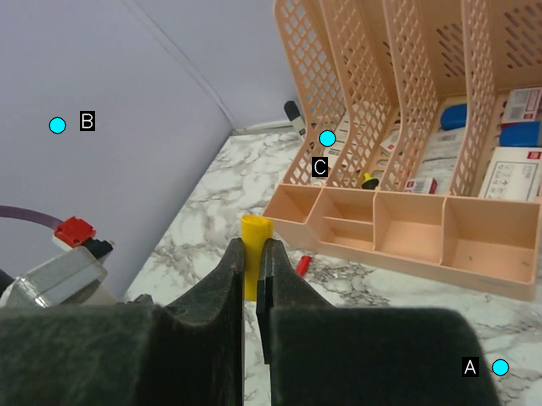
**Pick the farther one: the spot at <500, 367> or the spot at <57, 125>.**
The spot at <57, 125>.

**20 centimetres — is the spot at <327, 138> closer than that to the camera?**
No.

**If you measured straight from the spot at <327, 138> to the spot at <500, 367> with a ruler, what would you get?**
Approximately 41 centimetres.

